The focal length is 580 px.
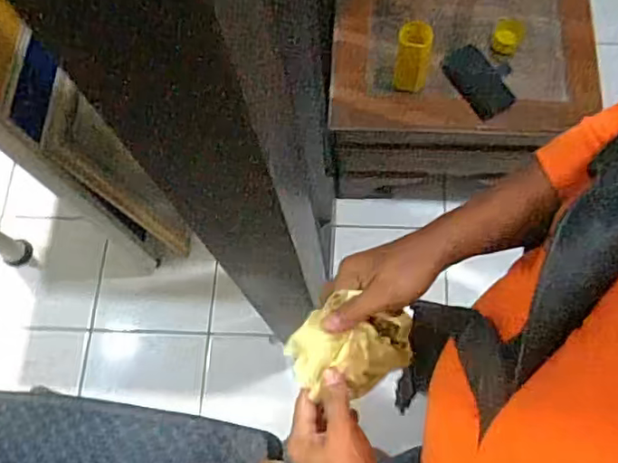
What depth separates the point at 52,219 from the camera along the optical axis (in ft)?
5.31

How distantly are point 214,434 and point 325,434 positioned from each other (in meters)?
0.59

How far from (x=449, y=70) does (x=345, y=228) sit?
510 mm

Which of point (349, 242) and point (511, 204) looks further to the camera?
point (349, 242)

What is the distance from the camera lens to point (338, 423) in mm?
508

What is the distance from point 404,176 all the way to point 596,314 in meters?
1.22

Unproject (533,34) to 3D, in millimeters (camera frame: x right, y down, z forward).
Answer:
(498, -437, 1262)

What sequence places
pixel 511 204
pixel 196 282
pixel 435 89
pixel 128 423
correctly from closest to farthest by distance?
pixel 511 204 → pixel 128 423 → pixel 435 89 → pixel 196 282

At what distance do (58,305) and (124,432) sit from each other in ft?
2.17

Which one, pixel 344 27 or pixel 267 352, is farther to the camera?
pixel 267 352

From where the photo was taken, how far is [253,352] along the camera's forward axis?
1.50m

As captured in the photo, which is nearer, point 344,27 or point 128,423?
point 128,423

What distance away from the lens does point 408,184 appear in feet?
4.96

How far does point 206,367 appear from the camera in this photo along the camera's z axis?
58.47 inches

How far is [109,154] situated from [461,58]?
0.74 metres

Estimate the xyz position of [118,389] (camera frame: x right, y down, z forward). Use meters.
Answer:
(-0.477, 0.396, 1.489)

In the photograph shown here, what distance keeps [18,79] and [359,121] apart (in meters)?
0.63

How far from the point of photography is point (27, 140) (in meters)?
0.98

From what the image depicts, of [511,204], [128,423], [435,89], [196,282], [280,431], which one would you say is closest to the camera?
[511,204]

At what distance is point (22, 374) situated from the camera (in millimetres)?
1529

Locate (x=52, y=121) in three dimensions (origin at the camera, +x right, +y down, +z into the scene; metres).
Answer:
(-0.416, -0.178, 0.971)

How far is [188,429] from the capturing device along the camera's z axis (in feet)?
3.44

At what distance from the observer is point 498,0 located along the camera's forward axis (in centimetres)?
131.0
